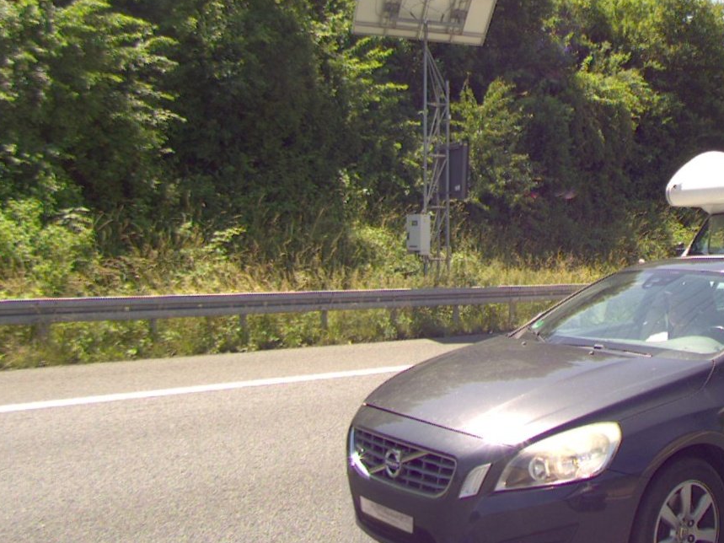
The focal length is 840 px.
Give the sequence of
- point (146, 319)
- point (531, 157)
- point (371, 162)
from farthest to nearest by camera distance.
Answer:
1. point (531, 157)
2. point (371, 162)
3. point (146, 319)

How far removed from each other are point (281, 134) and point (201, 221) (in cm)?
363

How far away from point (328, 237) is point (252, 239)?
151cm

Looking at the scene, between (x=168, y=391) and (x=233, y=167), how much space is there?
1046 centimetres

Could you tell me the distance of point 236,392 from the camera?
346 inches

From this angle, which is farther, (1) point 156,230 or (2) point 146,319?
(1) point 156,230

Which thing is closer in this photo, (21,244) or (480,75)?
(21,244)

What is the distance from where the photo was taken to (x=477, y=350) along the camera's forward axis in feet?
14.2

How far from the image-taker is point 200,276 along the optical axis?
15.7 metres

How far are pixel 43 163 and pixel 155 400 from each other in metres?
7.83

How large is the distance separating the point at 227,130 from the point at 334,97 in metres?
3.20

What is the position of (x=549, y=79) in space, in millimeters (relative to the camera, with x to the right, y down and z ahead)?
(5602, -5544, 24473)

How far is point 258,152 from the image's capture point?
2016cm

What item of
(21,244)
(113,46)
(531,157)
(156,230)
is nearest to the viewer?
(21,244)

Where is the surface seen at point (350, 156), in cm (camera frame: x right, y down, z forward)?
(-23, -266, 2047)

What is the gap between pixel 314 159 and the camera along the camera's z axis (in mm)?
19732

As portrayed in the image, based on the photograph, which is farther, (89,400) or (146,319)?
(146,319)

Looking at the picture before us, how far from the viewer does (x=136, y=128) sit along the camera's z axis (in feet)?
54.0

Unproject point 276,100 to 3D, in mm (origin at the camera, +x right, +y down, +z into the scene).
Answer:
(-1859, -3742, 19628)

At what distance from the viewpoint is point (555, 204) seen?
2244 centimetres

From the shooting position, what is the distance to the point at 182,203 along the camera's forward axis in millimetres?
17549

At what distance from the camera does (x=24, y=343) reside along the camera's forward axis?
1185cm

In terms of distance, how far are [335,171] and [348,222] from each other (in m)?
1.88
